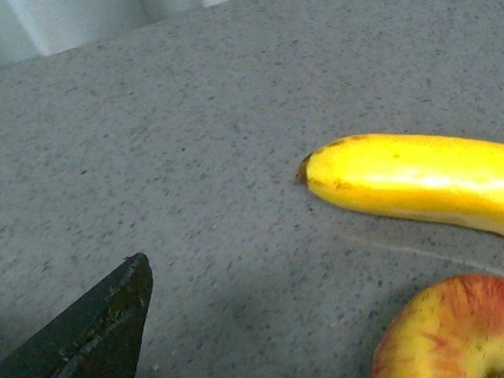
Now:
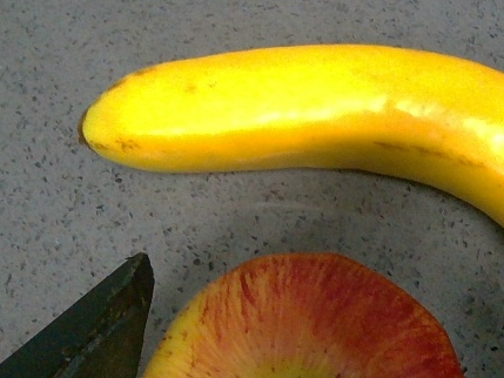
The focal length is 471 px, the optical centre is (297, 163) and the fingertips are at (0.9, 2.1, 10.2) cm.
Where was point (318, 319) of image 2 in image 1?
out of view
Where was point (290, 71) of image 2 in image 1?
[468, 155]
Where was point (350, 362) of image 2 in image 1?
out of view
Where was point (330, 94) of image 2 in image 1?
[494, 176]
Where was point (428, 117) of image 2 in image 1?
out of view
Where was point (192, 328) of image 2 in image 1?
[436, 306]
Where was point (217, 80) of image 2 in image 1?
[415, 153]
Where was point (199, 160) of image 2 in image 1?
[386, 206]
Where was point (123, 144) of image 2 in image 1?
[339, 185]
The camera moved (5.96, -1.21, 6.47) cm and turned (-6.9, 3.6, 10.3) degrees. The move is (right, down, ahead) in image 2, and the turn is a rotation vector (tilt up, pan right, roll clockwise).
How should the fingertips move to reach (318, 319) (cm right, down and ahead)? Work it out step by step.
Same point in image 1: out of view, so can't triangulate
Estimated depth ≈ 8.6 cm
Right of the camera = (x − centre x) × depth ÷ focal length = (318 − 297) × 8.6 ÷ 471 = 0.4 cm
Down from the camera = (y − centre y) × depth ÷ focal length = (319 − 163) × 8.6 ÷ 471 = 2.8 cm
From the fingertips = (right, down, depth) − fingertips = (0.4, 2.8, 8.6) − (0.9, 2.1, 10.2) = (-0.5, 0.7, -1.6) cm
Between the fingers? yes
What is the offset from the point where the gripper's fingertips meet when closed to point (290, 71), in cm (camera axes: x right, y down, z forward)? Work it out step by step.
Same point in image 1: (468, 155)
Lens distortion: small
Without the rotation = (468, 155) rotated by (6.9, -3.6, -10.3) degrees = (428, 71)
Shift in x = 428 − 290 = 138 px
Pixels from centre = 428 − 297 = 131 px
Depth = (focal length × move right − pixels from centre × move ahead) ÷ shift = (471 × 5.96 − 131 × 6.47) ÷ 138 = (2807.16 − 847.57) ÷ 138 = 1959.59 ÷ 138 = 14.2 cm
Right of the camera = (x − centre x) × depth ÷ focal length = (290 − 297) × 14.2 ÷ 471 = -0.2 cm
Down from the camera = (y − centre y) × depth ÷ focal length = (71 − 163) × 14.2 ÷ 471 = -2.8 cm
From the fingertips = (right, down, depth) − fingertips = (-0.2, -2.8, 14.2) − (0.9, 2.1, 10.2) = (-1.1, -4.9, 4.0) cm
Between the fingers? no
